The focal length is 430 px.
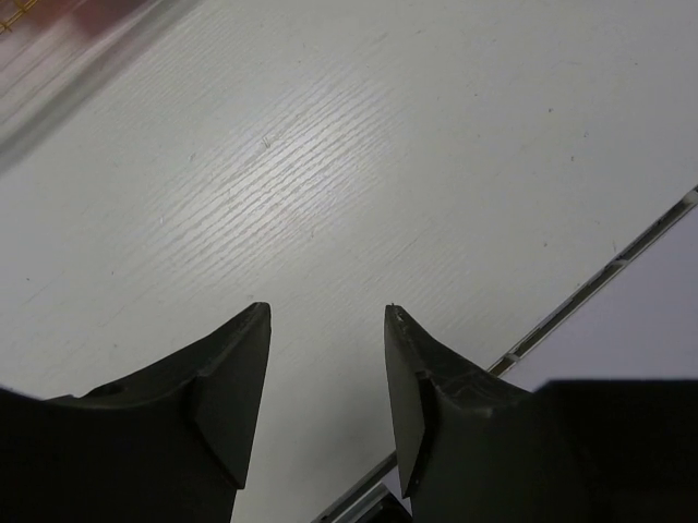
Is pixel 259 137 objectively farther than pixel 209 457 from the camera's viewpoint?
Yes

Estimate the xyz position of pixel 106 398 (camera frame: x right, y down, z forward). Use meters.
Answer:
(-0.038, 0.021, 0.069)

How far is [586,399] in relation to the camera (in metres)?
0.03

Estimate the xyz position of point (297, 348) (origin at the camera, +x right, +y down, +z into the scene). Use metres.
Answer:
(-0.027, 0.052, 0.271)

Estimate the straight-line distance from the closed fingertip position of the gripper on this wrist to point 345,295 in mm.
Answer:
124

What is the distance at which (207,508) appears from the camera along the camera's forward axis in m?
0.09

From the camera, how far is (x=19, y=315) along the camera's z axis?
0.27 metres

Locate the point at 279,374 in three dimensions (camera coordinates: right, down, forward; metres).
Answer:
(-0.038, 0.069, 0.270)

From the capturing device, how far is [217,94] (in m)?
0.28

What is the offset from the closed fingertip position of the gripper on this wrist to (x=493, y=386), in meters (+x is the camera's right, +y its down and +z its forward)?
(0.033, 0.005, -0.072)

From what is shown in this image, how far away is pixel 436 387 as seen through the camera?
3.03 inches

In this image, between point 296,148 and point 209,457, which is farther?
point 296,148

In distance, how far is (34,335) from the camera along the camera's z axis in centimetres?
26.6

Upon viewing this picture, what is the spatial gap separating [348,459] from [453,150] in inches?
8.23

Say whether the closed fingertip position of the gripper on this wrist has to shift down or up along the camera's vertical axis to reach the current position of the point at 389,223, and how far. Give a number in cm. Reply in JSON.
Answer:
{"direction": "up", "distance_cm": 4.4}

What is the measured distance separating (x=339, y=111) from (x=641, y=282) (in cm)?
22.6

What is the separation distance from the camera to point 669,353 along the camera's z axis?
0.28 metres

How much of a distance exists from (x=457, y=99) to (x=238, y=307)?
0.643 feet

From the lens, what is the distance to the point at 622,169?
0.28 metres

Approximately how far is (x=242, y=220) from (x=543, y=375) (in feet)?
0.71

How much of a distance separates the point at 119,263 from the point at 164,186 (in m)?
0.06

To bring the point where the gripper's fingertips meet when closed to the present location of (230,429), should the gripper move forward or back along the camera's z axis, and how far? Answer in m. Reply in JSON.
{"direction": "back", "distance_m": 0.049}

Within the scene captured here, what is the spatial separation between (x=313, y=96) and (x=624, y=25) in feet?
0.70

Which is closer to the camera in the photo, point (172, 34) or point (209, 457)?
point (209, 457)

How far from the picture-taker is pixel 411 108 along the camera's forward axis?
27.8 centimetres
